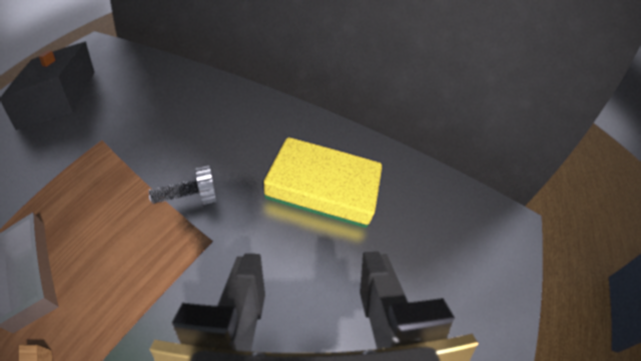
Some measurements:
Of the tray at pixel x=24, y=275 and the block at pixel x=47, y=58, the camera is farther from the block.
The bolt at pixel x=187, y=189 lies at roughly 270 mm from the camera.
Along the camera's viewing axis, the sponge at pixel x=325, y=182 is 297 mm out.
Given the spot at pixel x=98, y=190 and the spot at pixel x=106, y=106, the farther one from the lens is the spot at pixel x=106, y=106.
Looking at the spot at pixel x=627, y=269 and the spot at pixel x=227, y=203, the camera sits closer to the spot at pixel x=227, y=203.
